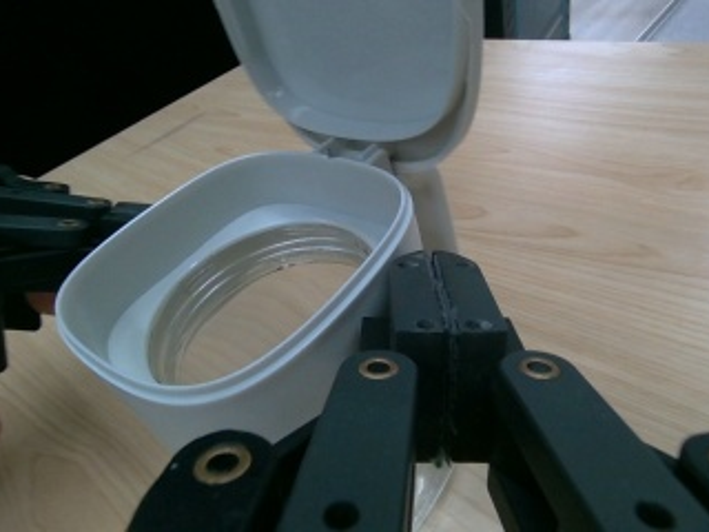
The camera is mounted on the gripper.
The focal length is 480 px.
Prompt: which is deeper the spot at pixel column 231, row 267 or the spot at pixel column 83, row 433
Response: Farther: the spot at pixel column 83, row 433

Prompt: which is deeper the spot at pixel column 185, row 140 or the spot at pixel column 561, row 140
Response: Farther: the spot at pixel column 185, row 140

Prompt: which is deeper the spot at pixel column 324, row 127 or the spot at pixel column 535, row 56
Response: Farther: the spot at pixel column 535, row 56

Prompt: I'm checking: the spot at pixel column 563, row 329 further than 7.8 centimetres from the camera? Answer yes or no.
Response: yes

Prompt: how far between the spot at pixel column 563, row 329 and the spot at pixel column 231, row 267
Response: I'd say 13.4 centimetres.

